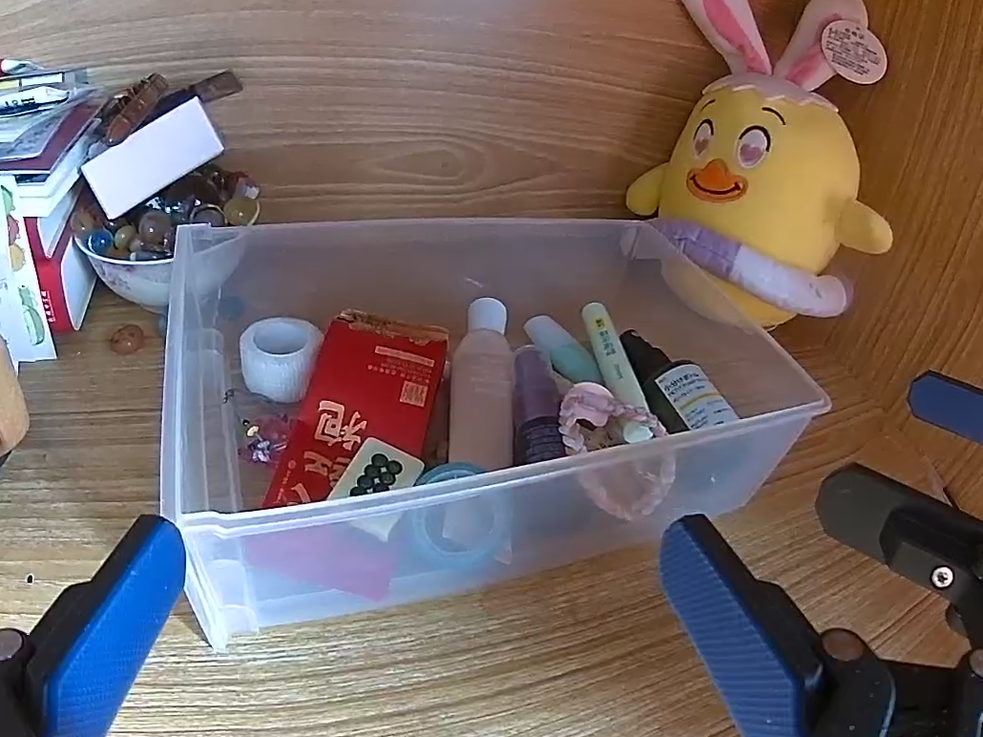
Compute the depth of the white tape roll in camera coordinates. Use metres. Digits only.
Answer: 0.257
What's the straight distance from the white tape roll at (279, 355) over to the red packet at (363, 398), in metres? Digits only.
Answer: 0.045
Determine the physical width of the white tape roll. Use metres. Digits only.
Answer: 0.036
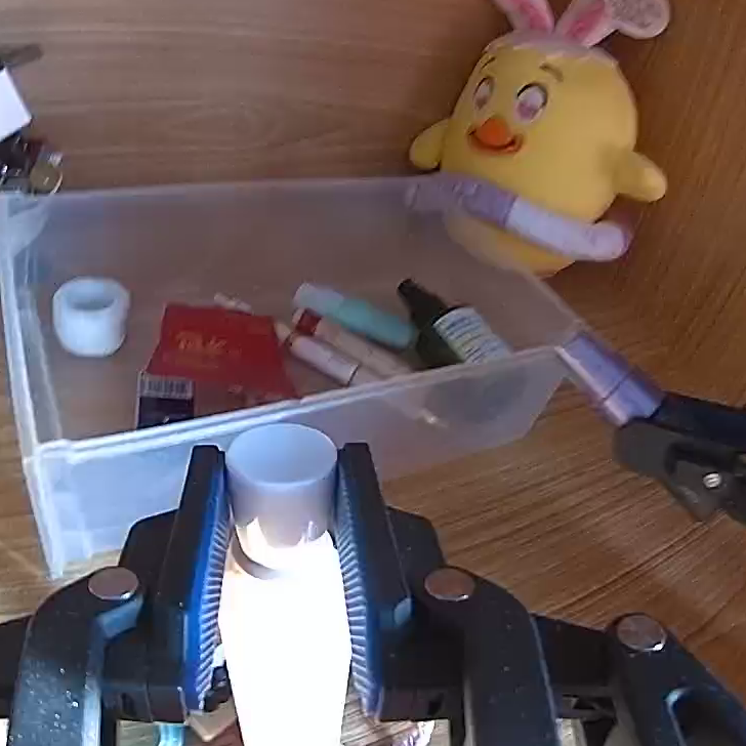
Compute the depth of the white roll in camera coordinates. Use metres. Digits only.
Answer: 0.298
What's the straight distance from the small dropper bottle at (453, 332) over to the yellow plush chick at (541, 155), in metres? Digits only.
Answer: 0.150
Determine the physical width of the white roll. Use metres. Digits only.
Answer: 0.039
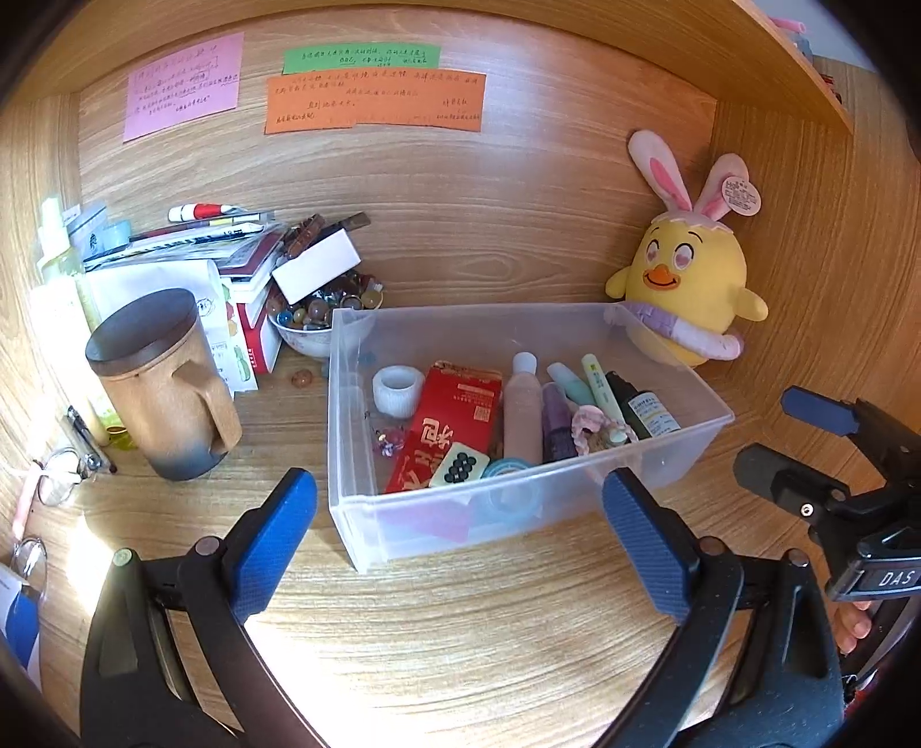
Compute the depth of the white tape roll in camera coordinates. Use metres. Digits only.
Answer: 0.252
What's the straight distance from the mahjong tile at (461, 465) over to the beige tube at (522, 409), in metres? Digits only.
Answer: 0.078
